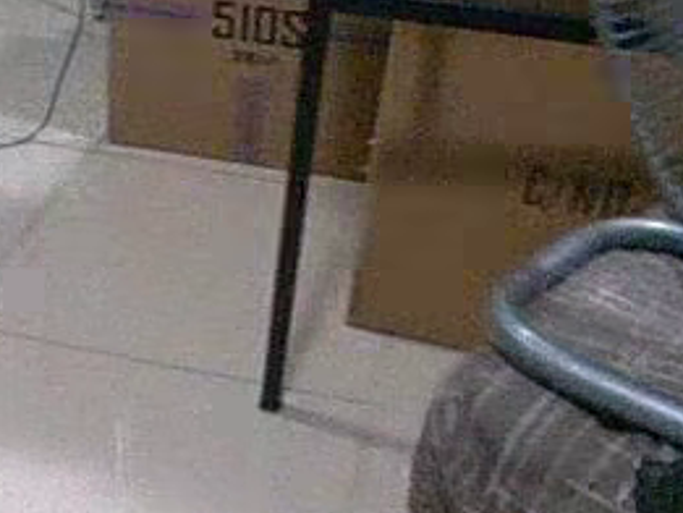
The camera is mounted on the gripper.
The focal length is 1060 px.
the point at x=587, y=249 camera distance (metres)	0.735
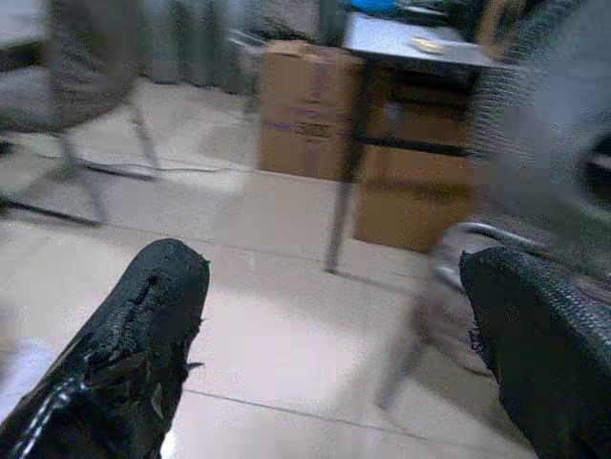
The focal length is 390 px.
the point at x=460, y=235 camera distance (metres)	0.802
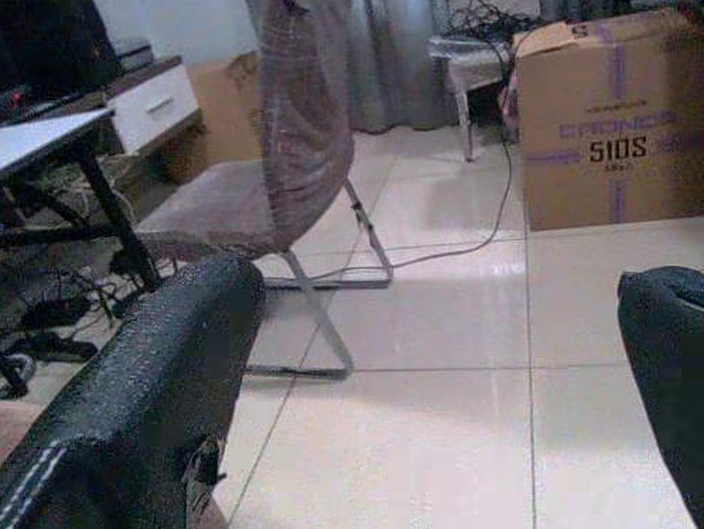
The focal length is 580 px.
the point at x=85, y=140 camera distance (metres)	1.120
